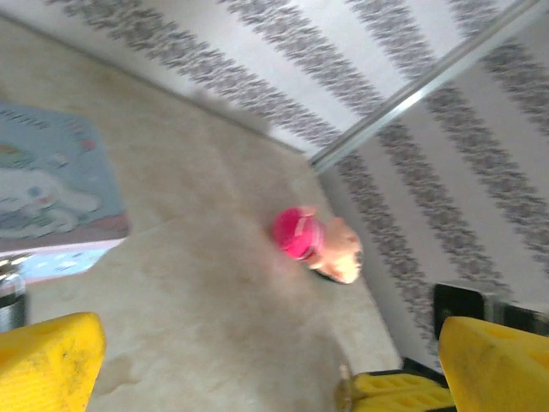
[request] What is the depth separation between the spot at pixel (19, 215) and the spot at pixel (500, 107), the farther of the two?
A) 0.219 metres B) 0.474 metres
[reply] B
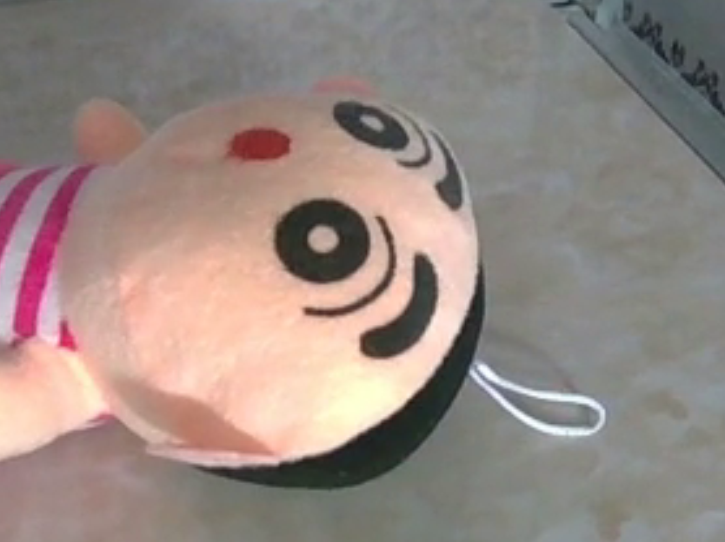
[request] What is the depth separation between the pink plush toy located at (168, 303) and the spot at pixel (530, 499), the farther of the two?
A) 0.091 metres B) 0.196 metres C) 0.043 metres
[reply] C
